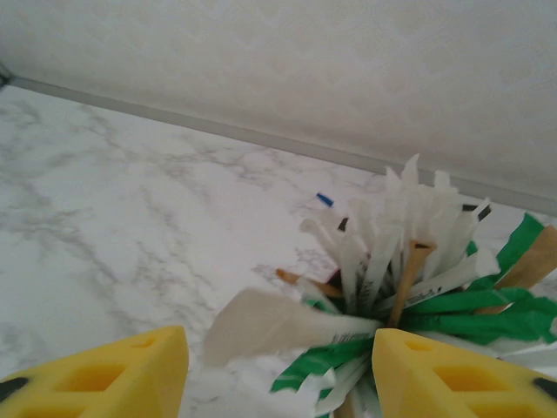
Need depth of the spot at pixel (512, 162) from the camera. 38.5 cm
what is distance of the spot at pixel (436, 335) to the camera 18.3 cm
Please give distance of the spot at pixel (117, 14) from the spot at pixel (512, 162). 48.3 cm
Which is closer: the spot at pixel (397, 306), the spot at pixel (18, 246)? the spot at pixel (397, 306)
